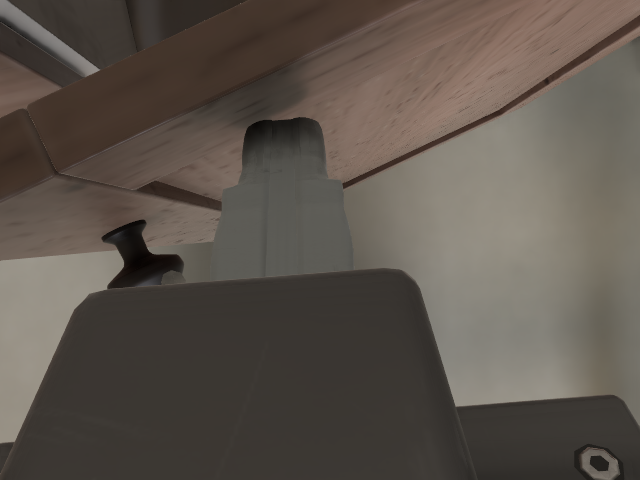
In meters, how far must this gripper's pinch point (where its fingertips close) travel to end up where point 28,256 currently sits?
0.113

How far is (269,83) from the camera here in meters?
0.138

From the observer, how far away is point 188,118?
13.6 centimetres

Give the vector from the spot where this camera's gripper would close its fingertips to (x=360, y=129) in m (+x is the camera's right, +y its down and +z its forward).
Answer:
(0.035, -0.040, 0.181)

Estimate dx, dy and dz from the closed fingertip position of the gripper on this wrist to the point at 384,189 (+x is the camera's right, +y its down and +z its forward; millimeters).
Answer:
(113, -53, 741)

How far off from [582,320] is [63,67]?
84.6cm

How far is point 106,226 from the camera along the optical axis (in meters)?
0.224

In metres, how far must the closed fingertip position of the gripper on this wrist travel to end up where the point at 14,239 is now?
0.088

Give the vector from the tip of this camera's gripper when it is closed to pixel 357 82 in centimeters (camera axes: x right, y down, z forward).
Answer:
(2.2, -2.3, 1.5)

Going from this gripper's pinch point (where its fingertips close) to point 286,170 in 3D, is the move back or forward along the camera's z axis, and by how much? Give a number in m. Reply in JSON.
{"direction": "back", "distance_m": 0.030}

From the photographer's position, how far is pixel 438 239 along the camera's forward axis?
909 millimetres

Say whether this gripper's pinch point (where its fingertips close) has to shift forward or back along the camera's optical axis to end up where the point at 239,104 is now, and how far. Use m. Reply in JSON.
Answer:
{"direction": "back", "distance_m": 0.022}

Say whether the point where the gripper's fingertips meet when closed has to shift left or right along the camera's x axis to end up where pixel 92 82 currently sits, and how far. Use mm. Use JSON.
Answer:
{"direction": "left", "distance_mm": 42}

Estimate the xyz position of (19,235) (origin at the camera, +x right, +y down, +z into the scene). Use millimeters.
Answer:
(-91, -1, 172)

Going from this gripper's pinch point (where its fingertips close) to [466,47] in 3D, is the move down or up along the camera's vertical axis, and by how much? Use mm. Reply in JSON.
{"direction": "up", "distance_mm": 57}

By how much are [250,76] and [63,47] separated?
23.7 cm

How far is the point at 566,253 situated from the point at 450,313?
21.0 centimetres

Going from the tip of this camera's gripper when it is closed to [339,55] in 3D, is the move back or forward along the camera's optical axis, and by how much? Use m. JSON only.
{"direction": "back", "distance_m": 0.023}

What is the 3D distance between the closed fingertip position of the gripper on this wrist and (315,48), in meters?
0.040

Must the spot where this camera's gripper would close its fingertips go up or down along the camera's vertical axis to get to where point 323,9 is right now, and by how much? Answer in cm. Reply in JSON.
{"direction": "up", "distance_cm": 2.5}
